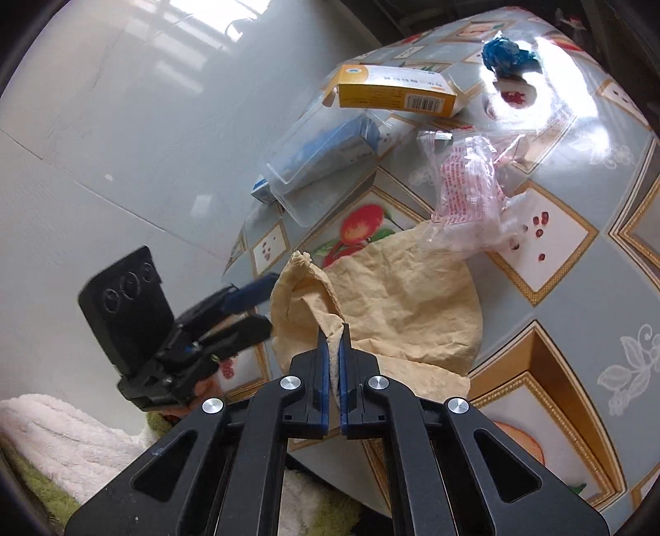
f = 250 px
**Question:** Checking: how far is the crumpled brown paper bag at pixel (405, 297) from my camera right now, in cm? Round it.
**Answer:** Estimated at 16 cm.

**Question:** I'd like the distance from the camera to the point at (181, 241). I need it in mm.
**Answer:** Maybe 373 mm.

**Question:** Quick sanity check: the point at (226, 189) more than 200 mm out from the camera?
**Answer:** Yes

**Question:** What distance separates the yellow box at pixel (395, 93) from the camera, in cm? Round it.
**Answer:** Estimated at 20 cm.

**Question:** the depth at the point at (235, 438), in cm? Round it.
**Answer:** About 6 cm.

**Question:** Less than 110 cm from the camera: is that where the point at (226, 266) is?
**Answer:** Yes

